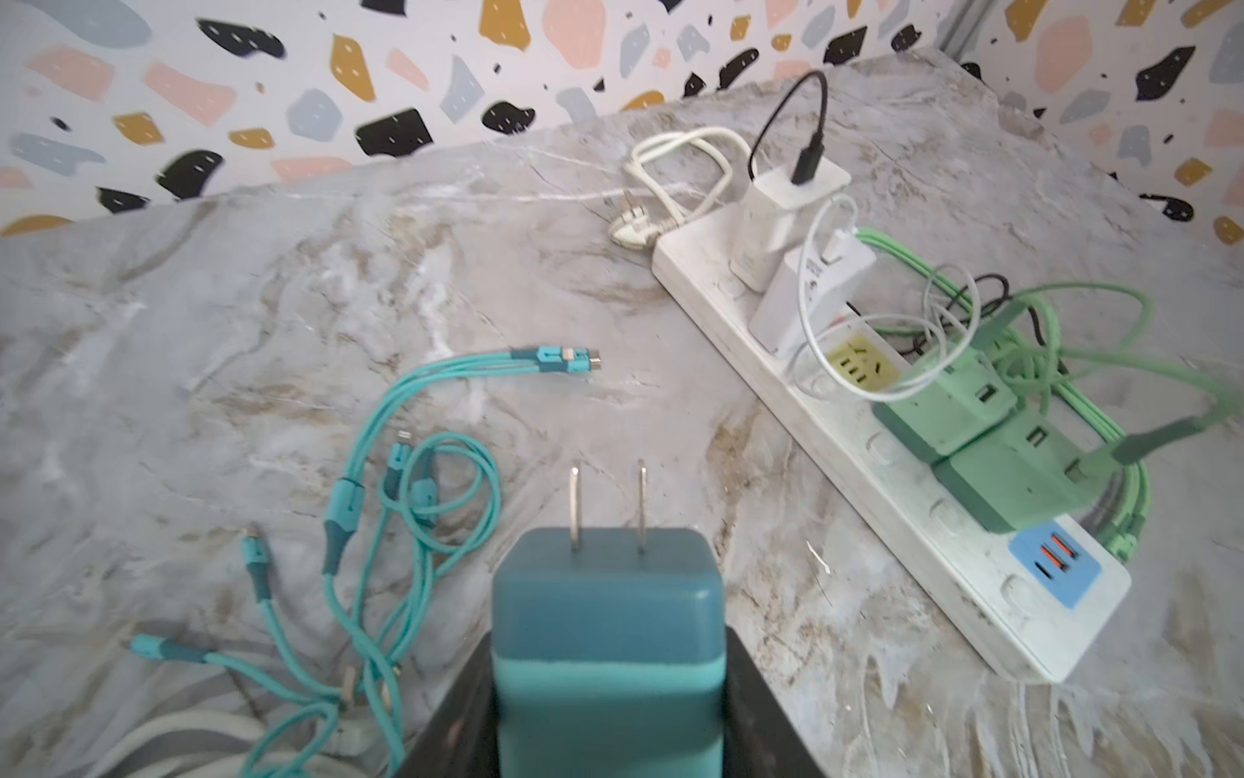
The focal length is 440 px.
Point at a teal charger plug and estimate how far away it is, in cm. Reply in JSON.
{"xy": [606, 601], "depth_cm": 7.2}
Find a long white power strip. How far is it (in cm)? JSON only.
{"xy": [1030, 633], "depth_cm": 19.8}
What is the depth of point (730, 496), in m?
0.247
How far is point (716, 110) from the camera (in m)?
0.429
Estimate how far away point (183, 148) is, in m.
0.315
